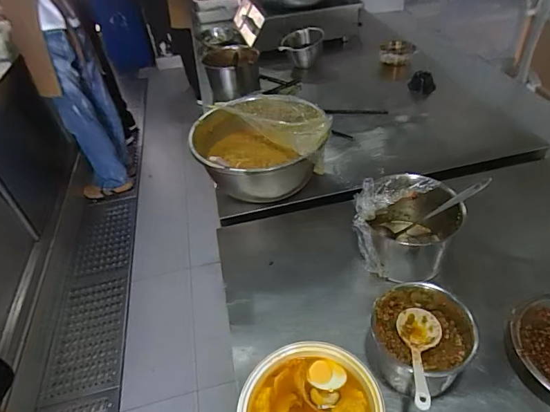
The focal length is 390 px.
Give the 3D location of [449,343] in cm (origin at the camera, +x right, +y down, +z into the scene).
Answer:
(24.5, 19.3, 53.3)

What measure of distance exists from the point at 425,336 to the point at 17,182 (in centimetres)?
190.7

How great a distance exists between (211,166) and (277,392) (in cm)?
43.4

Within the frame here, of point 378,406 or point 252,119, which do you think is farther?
point 252,119

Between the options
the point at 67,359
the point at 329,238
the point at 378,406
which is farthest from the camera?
the point at 67,359

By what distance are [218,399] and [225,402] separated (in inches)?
1.05

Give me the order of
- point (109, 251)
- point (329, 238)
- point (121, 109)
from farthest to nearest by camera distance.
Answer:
point (121, 109)
point (109, 251)
point (329, 238)

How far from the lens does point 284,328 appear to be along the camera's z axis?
64.8cm

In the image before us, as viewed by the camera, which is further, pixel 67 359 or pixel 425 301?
pixel 67 359

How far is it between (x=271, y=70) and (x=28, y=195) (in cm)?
126.5

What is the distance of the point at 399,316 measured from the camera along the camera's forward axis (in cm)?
56.6

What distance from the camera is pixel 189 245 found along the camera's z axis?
2117 mm

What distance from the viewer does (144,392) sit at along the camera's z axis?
155.0cm

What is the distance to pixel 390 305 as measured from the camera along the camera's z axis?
558mm

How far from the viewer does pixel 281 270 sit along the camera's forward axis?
0.74m

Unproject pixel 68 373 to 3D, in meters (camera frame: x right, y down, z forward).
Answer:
(-0.822, 0.670, 1.634)

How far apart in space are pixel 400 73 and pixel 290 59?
38.6 cm

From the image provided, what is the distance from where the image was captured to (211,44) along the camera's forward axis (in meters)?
1.50

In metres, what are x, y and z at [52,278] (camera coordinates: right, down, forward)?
(-1.067, 0.351, 1.973)

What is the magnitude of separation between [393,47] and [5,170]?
68.15 inches

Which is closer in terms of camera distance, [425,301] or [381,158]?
[425,301]

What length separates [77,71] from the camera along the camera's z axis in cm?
202.3

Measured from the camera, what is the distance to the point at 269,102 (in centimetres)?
95.9
